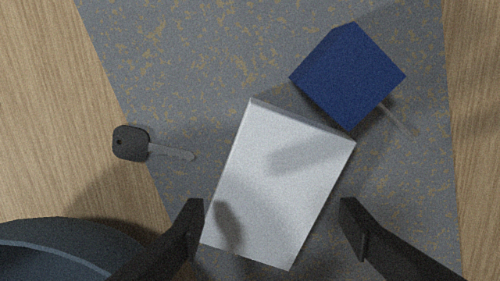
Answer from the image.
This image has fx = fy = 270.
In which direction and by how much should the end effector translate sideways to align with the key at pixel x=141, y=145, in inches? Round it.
Best guess: 3 in to the left.

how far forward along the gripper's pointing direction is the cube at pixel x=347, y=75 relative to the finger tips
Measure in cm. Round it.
1 cm in the pointing direction.

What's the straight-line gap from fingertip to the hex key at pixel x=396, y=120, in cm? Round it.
approx 10 cm

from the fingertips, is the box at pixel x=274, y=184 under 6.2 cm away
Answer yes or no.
Yes.

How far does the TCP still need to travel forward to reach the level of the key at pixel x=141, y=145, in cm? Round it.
The key at pixel x=141, y=145 is 5 cm ahead.

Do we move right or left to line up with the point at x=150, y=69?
Easy: left.

